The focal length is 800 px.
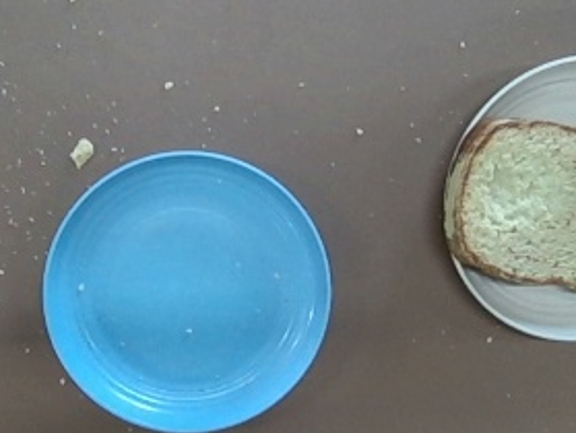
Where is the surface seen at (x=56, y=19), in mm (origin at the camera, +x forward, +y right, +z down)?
(534, -157, -133)

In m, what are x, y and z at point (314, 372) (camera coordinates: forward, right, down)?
(0.587, 0.018, 0.114)

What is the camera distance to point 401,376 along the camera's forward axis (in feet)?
1.96

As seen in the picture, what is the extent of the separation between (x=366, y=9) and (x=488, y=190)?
5.83 inches

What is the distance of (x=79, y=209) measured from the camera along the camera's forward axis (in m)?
0.53

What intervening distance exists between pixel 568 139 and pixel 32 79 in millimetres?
363

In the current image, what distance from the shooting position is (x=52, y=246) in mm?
523

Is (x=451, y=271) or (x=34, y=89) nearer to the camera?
(x=34, y=89)

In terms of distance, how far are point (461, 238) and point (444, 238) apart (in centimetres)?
4.4

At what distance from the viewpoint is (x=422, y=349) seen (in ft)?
1.96

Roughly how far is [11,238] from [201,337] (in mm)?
152

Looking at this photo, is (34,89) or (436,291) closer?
(34,89)

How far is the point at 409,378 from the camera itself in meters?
0.60

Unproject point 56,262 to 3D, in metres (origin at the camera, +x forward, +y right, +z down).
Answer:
(0.530, -0.158, 0.032)

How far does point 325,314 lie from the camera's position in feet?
1.84

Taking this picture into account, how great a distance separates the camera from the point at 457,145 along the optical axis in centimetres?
58.5

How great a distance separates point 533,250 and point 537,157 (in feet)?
0.20

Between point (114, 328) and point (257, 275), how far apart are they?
4.25 inches

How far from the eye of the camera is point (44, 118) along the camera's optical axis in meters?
0.54

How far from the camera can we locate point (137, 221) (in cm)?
54.8

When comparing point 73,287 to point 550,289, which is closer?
point 73,287
